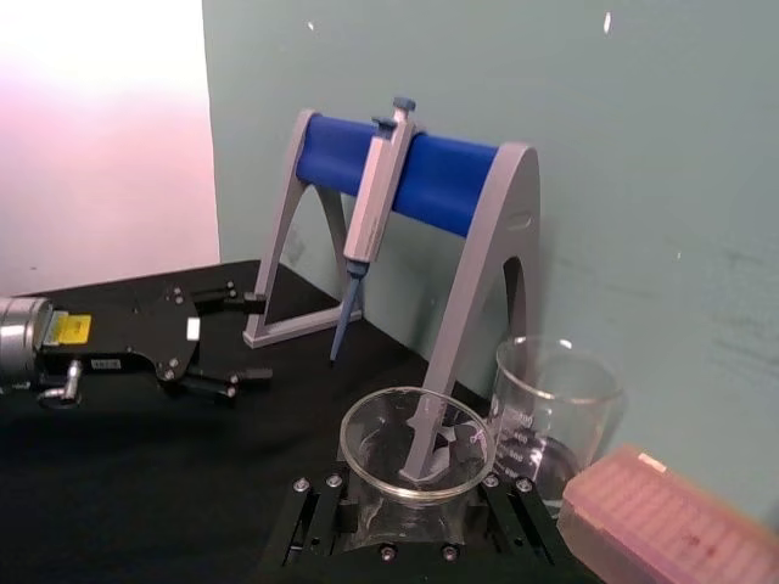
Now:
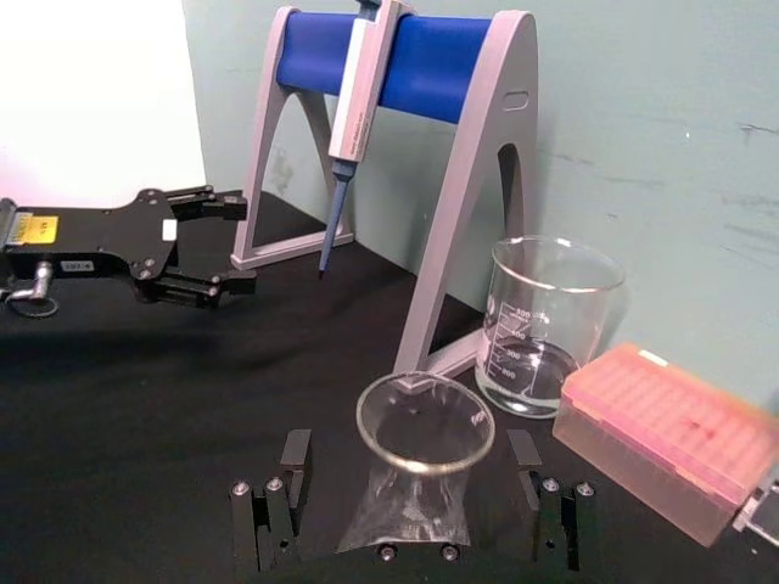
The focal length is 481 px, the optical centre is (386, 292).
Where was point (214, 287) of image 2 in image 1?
[233, 388]
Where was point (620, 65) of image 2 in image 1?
[615, 186]
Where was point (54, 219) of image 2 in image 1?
[87, 318]
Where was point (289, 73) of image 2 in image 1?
[308, 170]
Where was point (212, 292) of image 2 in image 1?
[230, 393]
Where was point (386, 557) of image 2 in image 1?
on the gripper
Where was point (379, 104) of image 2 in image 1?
[392, 209]
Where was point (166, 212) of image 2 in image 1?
[190, 310]
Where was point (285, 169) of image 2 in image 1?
[297, 243]
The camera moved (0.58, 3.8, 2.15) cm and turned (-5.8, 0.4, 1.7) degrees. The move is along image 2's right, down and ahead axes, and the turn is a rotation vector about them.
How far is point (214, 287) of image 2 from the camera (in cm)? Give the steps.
In image 1: (233, 388)
Lens distortion: small
Corrected for the turn = (233, 388) rotated by (5.8, -0.4, -1.7) degrees = (234, 343)
Parallax in y = 343 - 287 = 56 px
Pixels from centre = 343 - 292 = 51 px
Depth = (focal length * move down - pixels from centre * move ahead) / parallax = (481 * 3.8 - 51 * 2.15) / 56 = (1827.8 - 109.65) / 56 = 1718.15 / 56 = 30.7 cm
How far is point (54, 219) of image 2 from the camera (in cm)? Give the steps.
In image 1: (87, 318)
Lens distortion: small
Corrected for the turn = (87, 318) rotated by (5.8, -0.4, -1.7) degrees = (83, 278)
Parallax in y = 278 - 219 = 59 px
Pixels from centre = 278 - 292 = -14 px
Depth = (focal length * move down - pixels from centre * move ahead) / parallax = (481 * 3.8 - (-14) * 2.15) / 59 = (1827.8 - (-30.1)) / 59 = 1857.9 / 59 = 31.5 cm
